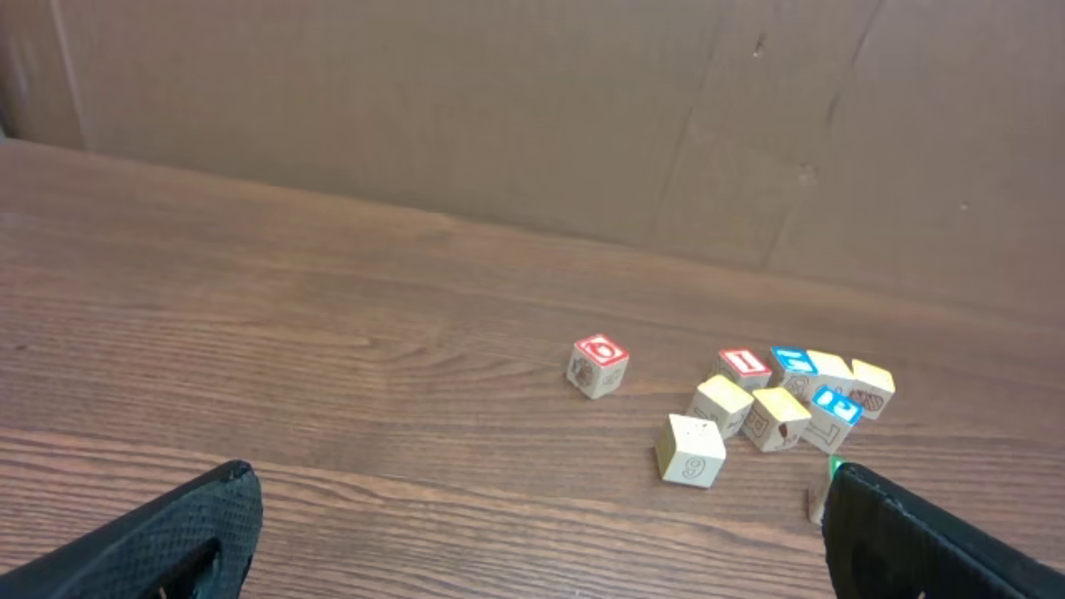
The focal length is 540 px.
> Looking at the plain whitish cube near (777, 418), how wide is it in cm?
3.9cm
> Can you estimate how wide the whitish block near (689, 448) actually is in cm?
3.9cm
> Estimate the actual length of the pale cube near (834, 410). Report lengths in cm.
3.9cm
